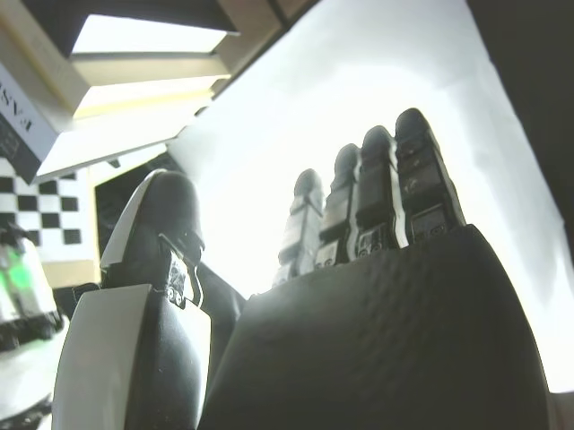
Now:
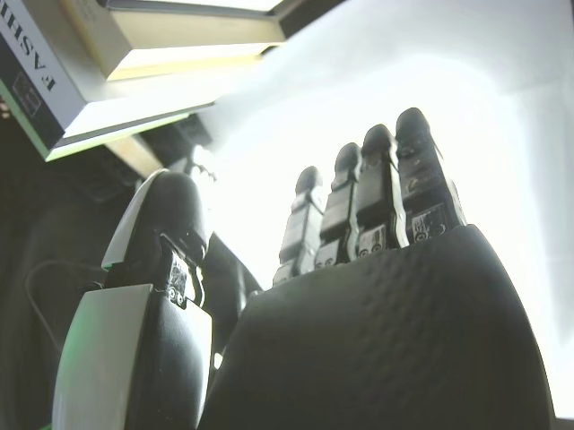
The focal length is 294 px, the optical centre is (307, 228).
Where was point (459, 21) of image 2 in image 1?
[381, 38]
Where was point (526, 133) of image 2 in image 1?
[459, 124]
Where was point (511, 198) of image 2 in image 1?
[461, 183]
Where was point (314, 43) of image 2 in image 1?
[264, 75]
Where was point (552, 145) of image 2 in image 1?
[484, 130]
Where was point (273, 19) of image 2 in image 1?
[214, 57]
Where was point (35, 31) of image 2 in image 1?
[13, 84]
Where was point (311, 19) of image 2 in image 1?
[258, 55]
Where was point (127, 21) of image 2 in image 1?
[86, 67]
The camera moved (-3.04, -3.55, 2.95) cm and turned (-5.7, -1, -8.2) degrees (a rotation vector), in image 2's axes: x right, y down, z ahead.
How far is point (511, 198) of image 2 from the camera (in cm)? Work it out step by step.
In image 1: (461, 183)
Lens distortion: small
Corrected for the turn = (461, 183) rotated by (5.7, 1, 8.2) degrees = (477, 176)
Parallax in x = 477 - 511 = -34 px
Pixels from centre = 477 - 307 = 170 px
Depth = (focal length × move right - pixels from centre × move ahead) / parallax = (294 × (-3.04) - 170 × 2.95) / (-34) = (-893.76 - 501.5) / (-34) = -1395.26 / (-34) = 41.0 cm
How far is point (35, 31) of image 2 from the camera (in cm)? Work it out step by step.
In image 1: (13, 84)
Lens distortion: too large to triangulate
Depth by eye ≈ 14.9 cm
